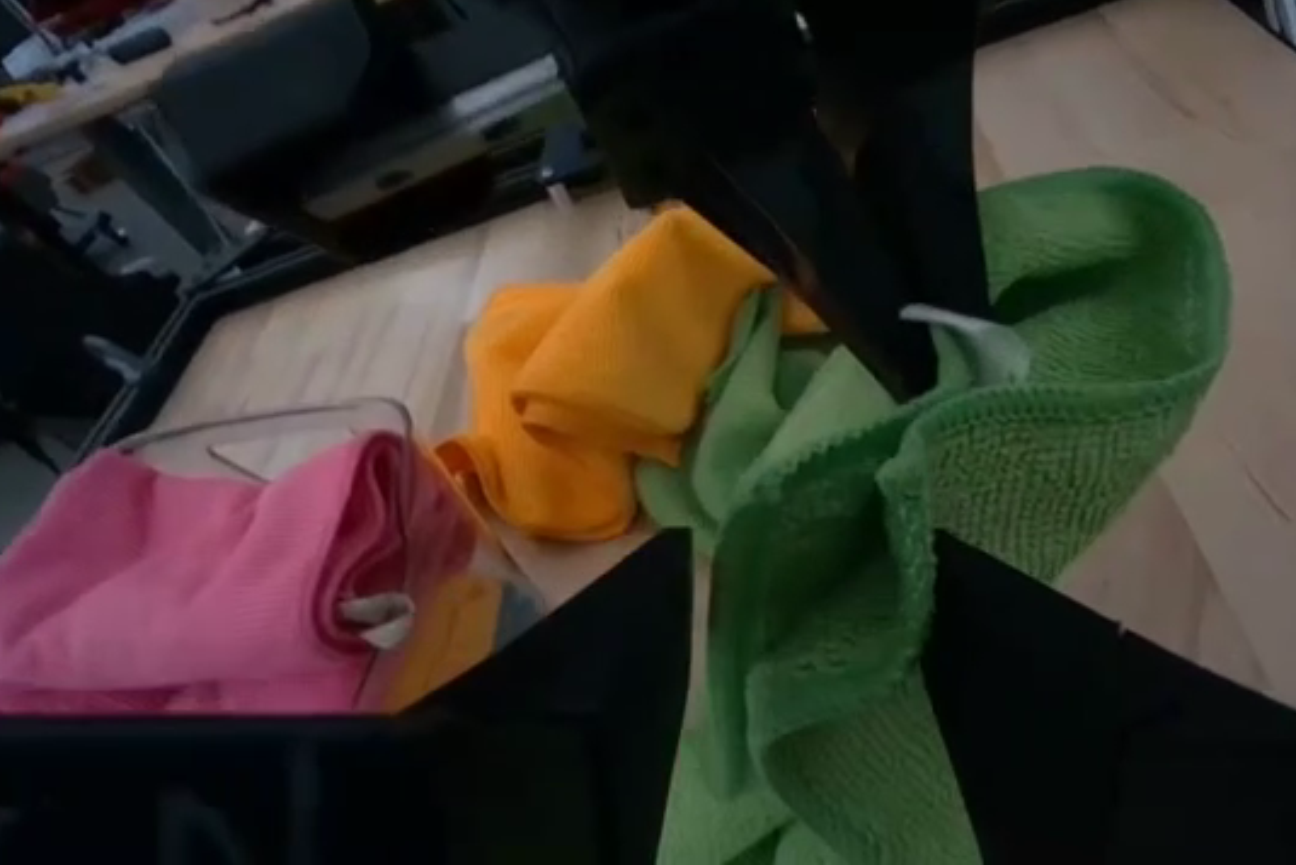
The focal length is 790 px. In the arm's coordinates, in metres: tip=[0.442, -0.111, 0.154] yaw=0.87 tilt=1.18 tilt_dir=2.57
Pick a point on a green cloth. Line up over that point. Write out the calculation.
Green cloth: pixel (817, 485)
Going straight down, the gripper lands at: (817, 572)
Error right in the image ≈ 0.003 m
Error up in the image ≈ 0.007 m
Image right, in the arm's axes = (cos(yaw), sin(yaw)) = (cos(0.87), sin(0.87)) = (0.645, 0.764)
Image up, in the arm's axes = (-sin(yaw), cos(yaw)) = (-0.764, 0.645)
Move = error right × image right + error up × image up = 0.003 × (0.645, 0.764) + 0.007 × (-0.764, 0.645) = (-0.003, 0.007) m
Goal = tip + move = (0.442, -0.111) + (-0.003, 0.007) = (0.439, -0.104) m
Length of the move = √((-0.003)² + 0.007²) = 0.008 m
Lined up to begin with (within 0.02 m)? 0.008 < 0.02, so yes
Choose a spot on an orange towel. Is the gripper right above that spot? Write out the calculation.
Orange towel: pixel (597, 352)
Going straight down, the gripper lands at: (817, 572)
Error right in the image ≈ -0.090 m
Error up in the image ≈ 0.169 m
Image right, in the arm's axes = (cos(yaw), sin(yaw)) = (cos(0.87), sin(0.87)) = (0.645, 0.764)
Image up, in the arm's axes = (-sin(yaw), cos(yaw)) = (-0.764, 0.645)
Move = error right × image right + error up × image up = -0.090 × (0.645, 0.764) + 0.169 × (-0.764, 0.645) = (-0.187, 0.040) m
Goal = tip + move = (0.442, -0.111) + (-0.187, 0.040) = (0.255, -0.071) m
Length of the move = √((-0.187)² + 0.040²) = 0.191 m
Lined up (within 0.02 m)? 0.191 ≥ 0.02, so no
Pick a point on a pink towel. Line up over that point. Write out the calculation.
Pink towel: pixel (148, 609)
Going straight down, the gripper lands at: (817, 572)
Error right in the image ≈ -0.201 m
Error up in the image ≈ 0.060 m, ignoring height (the point only appears below the landing spot because of the viewpoint)
Image right, in the arm's axes = (cos(yaw), sin(yaw)) = (cos(0.87), sin(0.87)) = (0.645, 0.764)
Image up, in the arm's axes = (-sin(yaw), cos(yaw)) = (-0.764, 0.645)
Move = error right × image right + error up × image up = -0.201 × (0.645, 0.764) + 0.060 × (-0.764, 0.645) = (-0.175, -0.115) m
Goal = tip + move = (0.442, -0.111) + (-0.175, -0.115) = (0.267, -0.226) m
Length of the move = √((-0.175)² + (-0.115)²) = 0.209 m
Lined up to begin with (within 0.02 m)? 0.209 ≥ 0.02, so no
